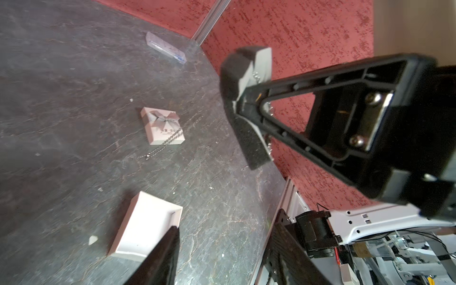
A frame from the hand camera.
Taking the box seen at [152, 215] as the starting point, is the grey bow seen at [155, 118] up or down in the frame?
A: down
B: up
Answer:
B
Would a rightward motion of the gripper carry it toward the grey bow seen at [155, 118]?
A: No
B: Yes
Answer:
A
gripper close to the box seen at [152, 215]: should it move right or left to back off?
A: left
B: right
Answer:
B
